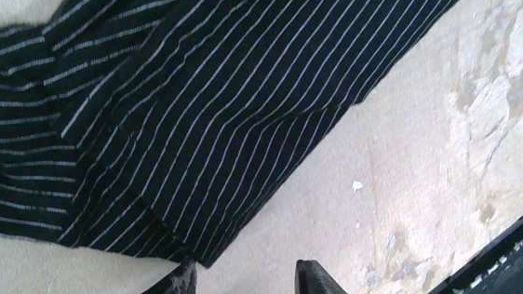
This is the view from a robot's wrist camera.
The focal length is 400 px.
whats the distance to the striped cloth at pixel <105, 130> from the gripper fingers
Around 0.071 meters to the striped cloth at pixel <105, 130>.
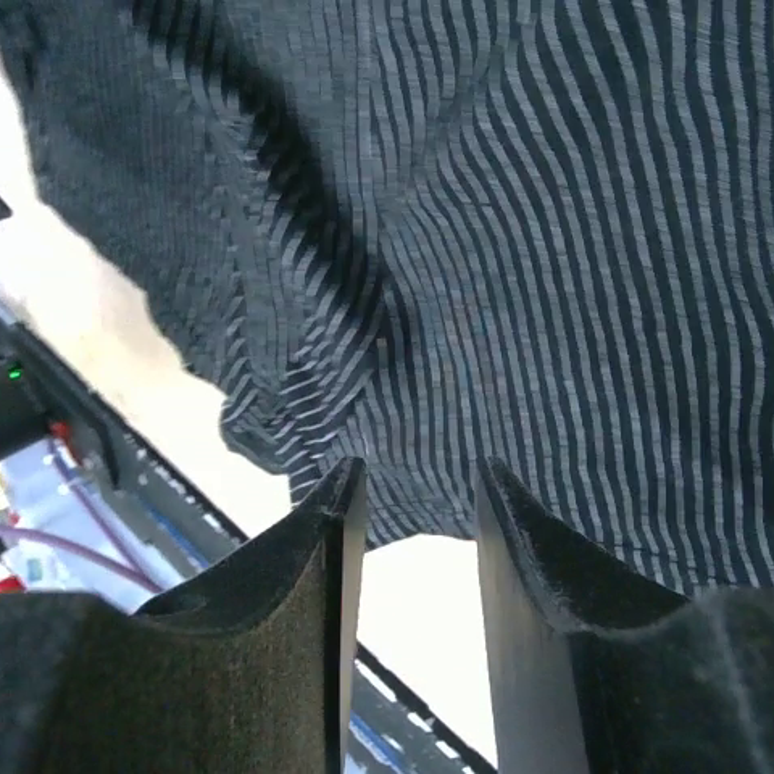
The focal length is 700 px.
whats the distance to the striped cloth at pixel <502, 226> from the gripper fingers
Around 0.058 meters to the striped cloth at pixel <502, 226>.
